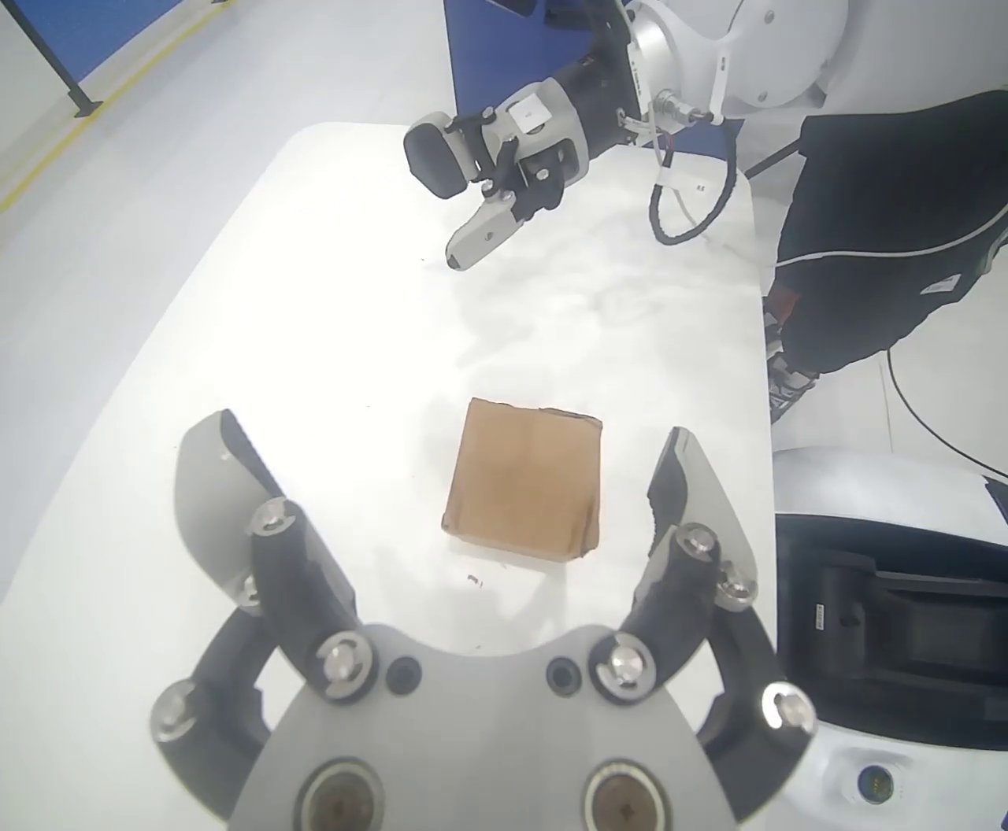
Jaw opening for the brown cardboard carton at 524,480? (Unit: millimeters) roughly 81 mm
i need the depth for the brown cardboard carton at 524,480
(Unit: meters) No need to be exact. It's 0.21 m away.
